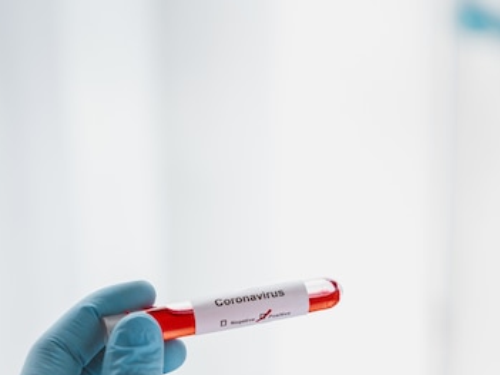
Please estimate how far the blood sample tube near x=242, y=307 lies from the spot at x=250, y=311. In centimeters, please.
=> 0.4 cm
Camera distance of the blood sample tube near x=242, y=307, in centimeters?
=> 47.8 cm
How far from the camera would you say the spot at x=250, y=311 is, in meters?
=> 0.479 m
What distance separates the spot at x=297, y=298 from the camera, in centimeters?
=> 48.3 cm
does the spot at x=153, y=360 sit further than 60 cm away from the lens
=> no
